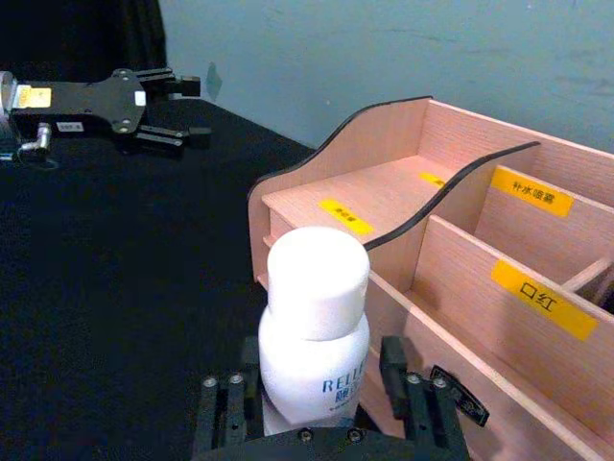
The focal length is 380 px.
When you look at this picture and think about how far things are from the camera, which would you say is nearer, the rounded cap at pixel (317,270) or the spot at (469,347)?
The rounded cap at pixel (317,270)
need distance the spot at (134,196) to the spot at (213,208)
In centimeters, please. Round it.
10 cm
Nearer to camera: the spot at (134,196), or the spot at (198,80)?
The spot at (198,80)
